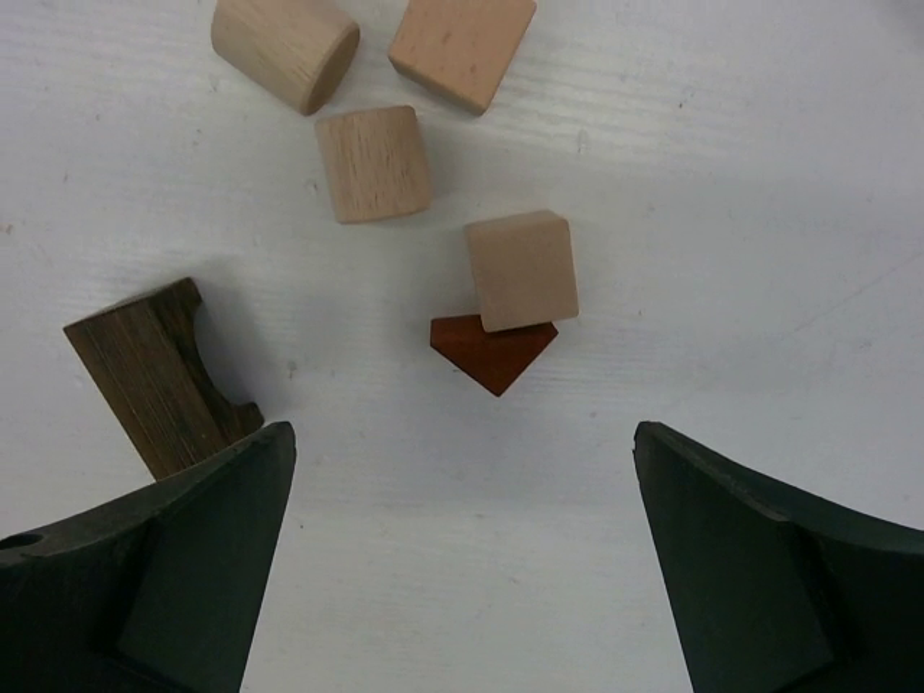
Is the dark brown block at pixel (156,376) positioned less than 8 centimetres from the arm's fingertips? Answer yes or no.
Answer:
No.
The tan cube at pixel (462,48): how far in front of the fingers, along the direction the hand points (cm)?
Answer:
Around 7.1 centimetres.
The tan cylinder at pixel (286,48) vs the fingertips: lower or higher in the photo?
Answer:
Higher.
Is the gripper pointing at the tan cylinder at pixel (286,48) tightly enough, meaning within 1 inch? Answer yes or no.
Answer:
No.
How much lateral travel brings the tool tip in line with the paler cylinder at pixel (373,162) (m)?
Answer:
Left by 0.026 metres.
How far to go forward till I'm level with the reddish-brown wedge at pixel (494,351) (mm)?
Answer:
Around 29 millimetres.
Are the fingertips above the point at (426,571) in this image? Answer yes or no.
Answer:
Yes.
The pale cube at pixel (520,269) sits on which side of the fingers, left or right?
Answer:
Right.
